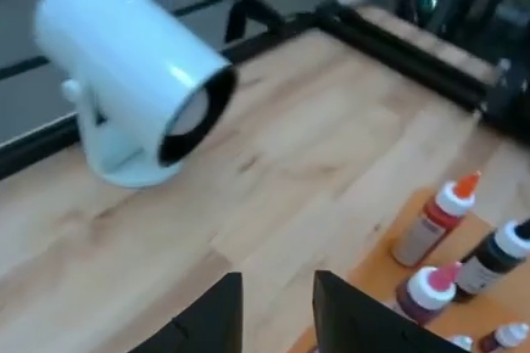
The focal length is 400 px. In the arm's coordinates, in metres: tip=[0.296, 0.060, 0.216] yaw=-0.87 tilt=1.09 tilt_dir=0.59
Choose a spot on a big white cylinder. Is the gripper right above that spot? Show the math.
Big white cylinder: pixel (160, 78)
Where the gripper would land: below the picture
Error right in the picture: about -0.061 m
Error up in the picture: about 0.220 m
Picture right, in the arm's axes = (cos(yaw), sin(yaw)) = (cos(-0.87), sin(-0.87)) = (0.645, -0.764)
Picture up, in the arm's axes = (-sin(yaw), cos(yaw)) = (0.764, 0.645)
Move = error right * picture right + error up * picture up = -0.061 * (0.645, -0.764) + 0.220 * (0.764, 0.645) = (0.129, 0.189) m
Target = tip + move = (0.296, 0.060) + (0.129, 0.189) = (0.425, 0.249) m
Distance to move = sqrt(0.129^2 + 0.189^2) = 0.229 m
Lined up (within 0.02 m)? 0.229 >= 0.02, so no
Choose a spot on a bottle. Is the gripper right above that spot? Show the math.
Bottle: pixel (444, 211)
Where the gripper would land: below the picture
Error right in the picture: about 0.189 m
Error up in the picture: about 0.174 m
Picture right, in the arm's axes = (cos(yaw), sin(yaw)) = (cos(-0.87), sin(-0.87)) = (0.645, -0.764)
Picture up, in the arm's axes = (-sin(yaw), cos(yaw)) = (0.764, 0.645)
Move = error right * picture right + error up * picture up = 0.189 * (0.645, -0.764) + 0.174 * (0.764, 0.645) = (0.255, -0.032) m
Target = tip + move = (0.296, 0.060) + (0.255, -0.032) = (0.551, 0.028) m
Distance to move = sqrt(0.255^2 + (-0.032)^2) = 0.257 m
Lined up (within 0.02 m)? 0.257 >= 0.02, so no
